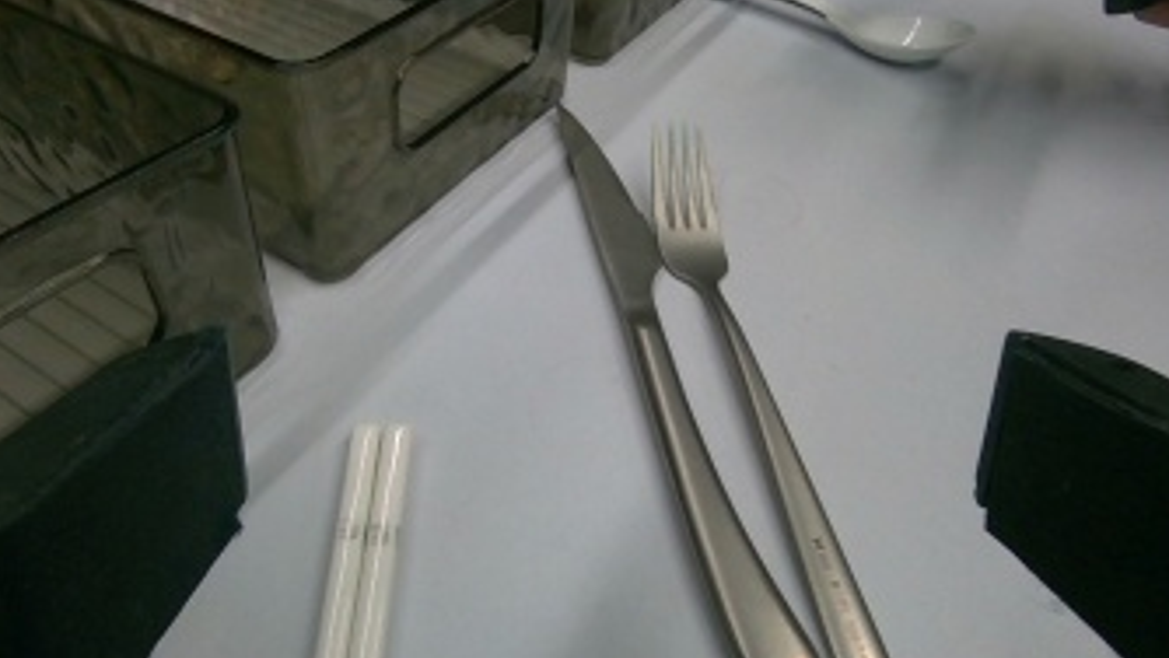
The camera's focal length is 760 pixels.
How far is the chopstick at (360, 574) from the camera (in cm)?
18.1
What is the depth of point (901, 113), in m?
0.348
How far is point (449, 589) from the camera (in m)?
0.179
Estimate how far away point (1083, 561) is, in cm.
7.5
